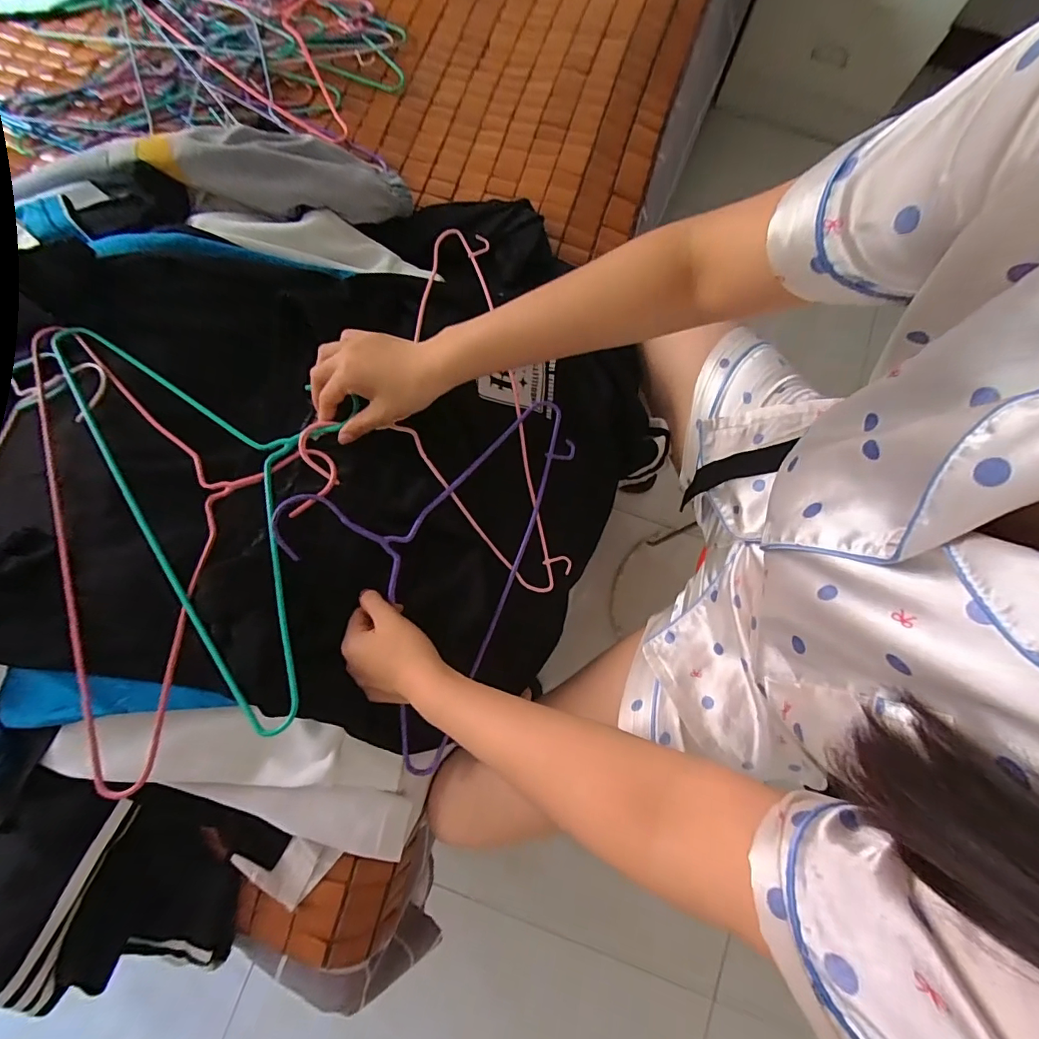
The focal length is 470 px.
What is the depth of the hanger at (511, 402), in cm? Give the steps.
Opposite edges: (433, 244), (568, 573)
Physical size: about 36.3 cm
Size in the image = sqrt((568 - 433)^2 + (573 - 244)^2) = 356 px
Depth = focal length * physical size / size in the image = 470 * 36.3 / 356 = 47.9 cm
